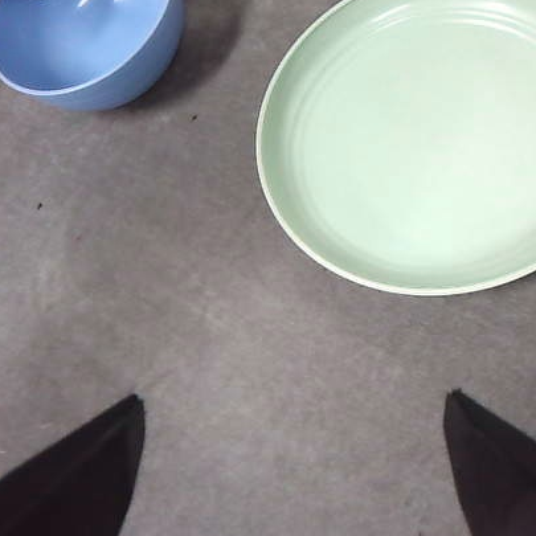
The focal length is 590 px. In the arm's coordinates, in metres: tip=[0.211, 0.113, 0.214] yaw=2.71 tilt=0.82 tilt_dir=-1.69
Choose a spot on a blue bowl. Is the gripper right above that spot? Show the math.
Blue bowl: pixel (88, 46)
Where the gripper would land: (414, 477)
Error right in the picture ≈ -0.209 m
Error up in the picture ≈ 0.294 m
Picture right, in the arm's axes = (cos(yaw), sin(yaw)) = (cos(2.71), sin(2.71)) = (-0.908, 0.418)
Picture up, in the arm's axes = (-sin(yaw), cos(yaw)) = (-0.418, -0.908)
Move = error right × picture right + error up × picture up = -0.209 × (-0.908, 0.418) + 0.294 × (-0.418, -0.908) = (0.067, -0.354) m
New position = tip + move = (0.211, 0.113) + (0.067, -0.354) = (0.278, -0.241) m
Distance to move = √(0.067² + (-0.354)²) = 0.360 m
Lined up (within 0.02 m)? 0.360 ≥ 0.02, so no
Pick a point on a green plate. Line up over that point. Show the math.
Green plate: pixel (449, 126)
Where the gripper would land: (414, 477)
Error right in the picture ≈ 0.034 m
Error up in the picture ≈ 0.190 m
Picture right, in the arm's axes = (cos(yaw), sin(yaw)) = (cos(2.71), sin(2.71)) = (-0.908, 0.418)
Picture up, in the arm's axes = (-sin(yaw), cos(yaw)) = (-0.418, -0.908)
Move = error right × picture right + error up × picture up = 0.034 × (-0.908, 0.418) + 0.190 × (-0.418, -0.908) = (-0.110, -0.158) m
New position = tip + move = (0.211, 0.113) + (-0.110, -0.158) = (0.101, -0.045) m
Distance to move = √((-0.110)² + (-0.158)²) = 0.193 m
Lined up already (within 0.02 m)? 0.193 ≥ 0.02, so no
